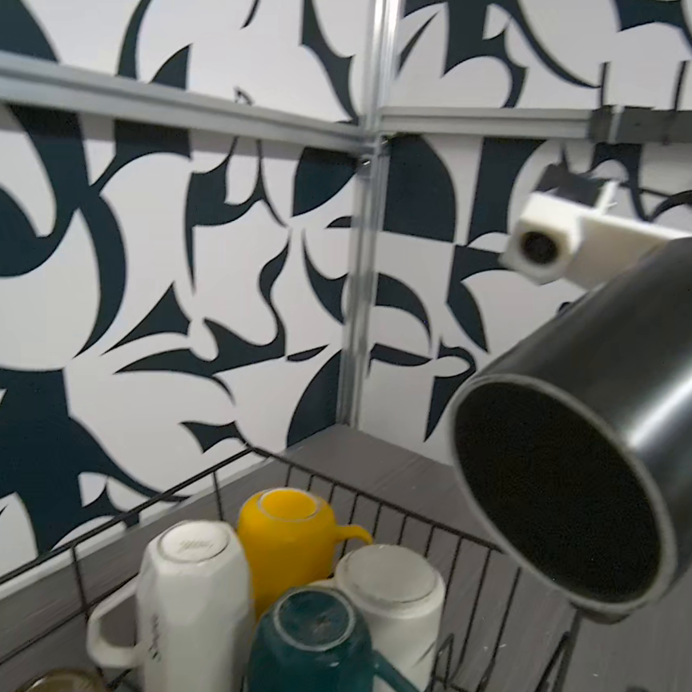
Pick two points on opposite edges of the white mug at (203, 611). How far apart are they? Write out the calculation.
Physical span: about 10.8 cm
Endpoints: (142, 685), (246, 560)
Span in pixels = sqrt((246 - 142)^2 + (685 - 560)^2) = 163 px
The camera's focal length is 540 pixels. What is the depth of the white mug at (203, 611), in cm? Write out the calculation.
Distance from the camera = focal length * physical span / span in pixels = 540 * 10.8 / 163 = 35.8 cm
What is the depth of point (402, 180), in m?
0.817
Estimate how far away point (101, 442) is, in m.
0.585
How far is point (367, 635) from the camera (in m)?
0.312
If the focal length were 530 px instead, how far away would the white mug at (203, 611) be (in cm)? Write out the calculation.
Distance from the camera = focal length * physical span / span in pixels = 530 * 10.8 / 163 = 35.1 cm
